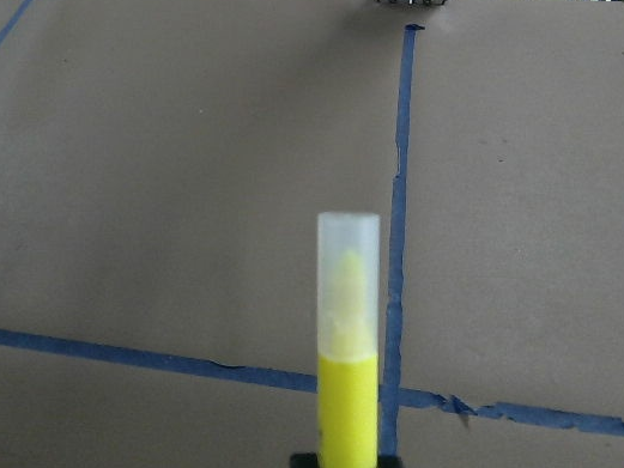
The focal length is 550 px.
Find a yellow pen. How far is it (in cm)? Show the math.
Pixel: (347, 235)
Opposite edges: (317, 346), (376, 346)
Apparent size = 376 - 317 = 59 px
True size ≈ 1.3 cm
Distance from the camera = focal length × true size / apparent size = 550 × 1.3 / 59 = 12.1 cm
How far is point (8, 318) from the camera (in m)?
0.363
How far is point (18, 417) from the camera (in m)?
0.324
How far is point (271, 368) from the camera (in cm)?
33.3
